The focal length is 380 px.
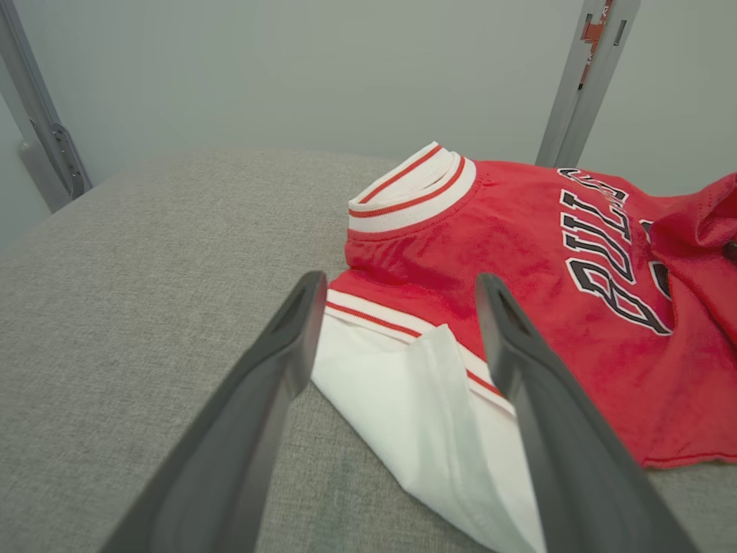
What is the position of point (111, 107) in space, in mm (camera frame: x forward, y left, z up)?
(735, 505, 332)

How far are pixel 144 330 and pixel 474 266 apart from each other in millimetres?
182

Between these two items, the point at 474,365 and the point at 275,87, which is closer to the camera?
the point at 474,365

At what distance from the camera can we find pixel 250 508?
0.212 feet

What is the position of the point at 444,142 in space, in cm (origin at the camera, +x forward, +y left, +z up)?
(66.0, -13.6, 24.2)

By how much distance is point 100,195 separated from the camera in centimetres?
33.6

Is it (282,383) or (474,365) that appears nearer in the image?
(282,383)

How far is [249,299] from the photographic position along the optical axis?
0.224 m

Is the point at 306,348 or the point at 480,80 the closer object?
the point at 306,348

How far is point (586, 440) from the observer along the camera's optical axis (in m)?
0.061

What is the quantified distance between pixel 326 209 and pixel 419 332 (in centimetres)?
14.7

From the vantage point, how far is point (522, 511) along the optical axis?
0.129 meters

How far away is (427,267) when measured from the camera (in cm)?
20.7

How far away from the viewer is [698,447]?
0.149 meters

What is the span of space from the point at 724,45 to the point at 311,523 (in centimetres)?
77.3

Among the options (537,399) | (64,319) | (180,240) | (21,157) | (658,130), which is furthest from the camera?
(21,157)

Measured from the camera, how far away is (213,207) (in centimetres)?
30.2

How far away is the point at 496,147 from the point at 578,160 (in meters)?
0.147

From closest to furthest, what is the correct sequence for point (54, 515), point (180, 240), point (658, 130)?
1. point (54, 515)
2. point (180, 240)
3. point (658, 130)

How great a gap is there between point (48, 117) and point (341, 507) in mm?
975

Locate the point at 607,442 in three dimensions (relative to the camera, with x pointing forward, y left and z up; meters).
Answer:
(0.060, -0.040, -0.028)

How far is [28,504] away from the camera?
14.7 centimetres
